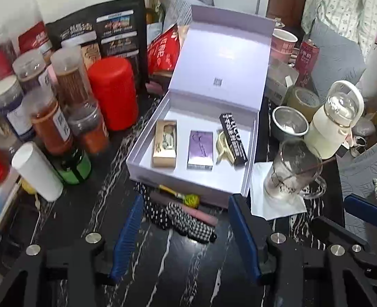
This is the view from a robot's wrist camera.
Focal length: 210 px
[INFO] lens-to-yellow-headed stick seen at [186, 199] distance: 368mm
[INFO] more remote of the black marble-veined table seen at [184, 288] and the gold carton seen at [164, 144]: the gold carton
[INFO] depth reading for the black printed tube seen at [233, 139]: 438mm
[INFO] nearer of the surface at [193, 98] and the surface at [115, 238]: the surface at [115, 238]
[INFO] the purple carton seen at [200, 149] distance from viewpoint: 438mm
[INFO] the surface at [71, 213] distance from viewpoint: 355mm
